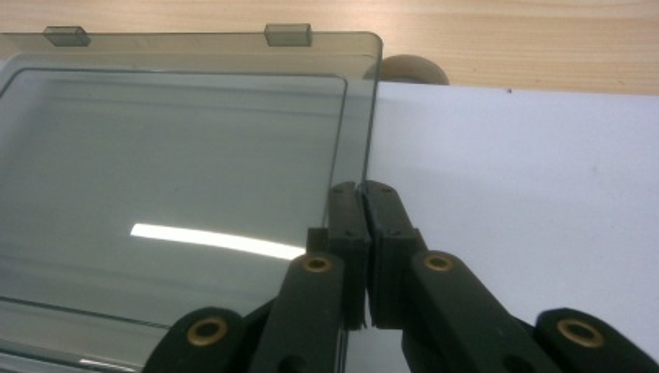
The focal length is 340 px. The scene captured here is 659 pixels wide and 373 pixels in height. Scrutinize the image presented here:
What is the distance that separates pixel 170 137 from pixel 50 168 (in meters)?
0.064

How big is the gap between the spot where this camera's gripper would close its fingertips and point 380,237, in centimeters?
3.5

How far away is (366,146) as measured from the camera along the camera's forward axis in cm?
15.7

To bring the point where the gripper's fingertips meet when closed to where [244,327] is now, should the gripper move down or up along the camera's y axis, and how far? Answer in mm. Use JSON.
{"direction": "down", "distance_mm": 17}

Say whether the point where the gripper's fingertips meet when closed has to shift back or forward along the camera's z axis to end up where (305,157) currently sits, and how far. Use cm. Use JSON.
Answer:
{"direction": "forward", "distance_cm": 4.6}

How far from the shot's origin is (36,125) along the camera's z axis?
0.610ft

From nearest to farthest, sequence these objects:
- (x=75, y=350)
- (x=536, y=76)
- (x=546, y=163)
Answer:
(x=75, y=350)
(x=546, y=163)
(x=536, y=76)

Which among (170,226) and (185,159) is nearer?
(170,226)

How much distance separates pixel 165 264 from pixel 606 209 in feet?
0.581

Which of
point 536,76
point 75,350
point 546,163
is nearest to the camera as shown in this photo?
point 75,350

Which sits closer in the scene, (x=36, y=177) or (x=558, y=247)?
(x=558, y=247)

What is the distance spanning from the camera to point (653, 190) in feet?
0.443

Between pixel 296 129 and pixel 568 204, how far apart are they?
12.3cm

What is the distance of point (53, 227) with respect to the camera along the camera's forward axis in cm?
15.6

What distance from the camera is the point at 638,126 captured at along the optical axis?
14.6 cm

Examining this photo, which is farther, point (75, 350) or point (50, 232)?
point (50, 232)

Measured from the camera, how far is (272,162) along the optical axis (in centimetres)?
16.0

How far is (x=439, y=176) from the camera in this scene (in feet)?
0.488

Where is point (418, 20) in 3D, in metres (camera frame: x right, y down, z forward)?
(0.057, -0.105, 0.213)

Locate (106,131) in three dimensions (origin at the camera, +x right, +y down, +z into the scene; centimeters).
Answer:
(-11.8, -2.9, 17.8)

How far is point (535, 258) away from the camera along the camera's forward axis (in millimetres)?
131

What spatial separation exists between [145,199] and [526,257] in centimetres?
16.5

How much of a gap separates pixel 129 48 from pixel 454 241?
20.8 centimetres

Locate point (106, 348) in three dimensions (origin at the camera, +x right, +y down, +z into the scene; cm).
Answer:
(-7.9, 5.8, 11.9)

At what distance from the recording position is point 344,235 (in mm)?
77

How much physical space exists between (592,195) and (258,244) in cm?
13.7

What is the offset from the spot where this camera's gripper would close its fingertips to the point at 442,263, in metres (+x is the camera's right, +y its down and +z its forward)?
(0.014, 0.009, -0.043)
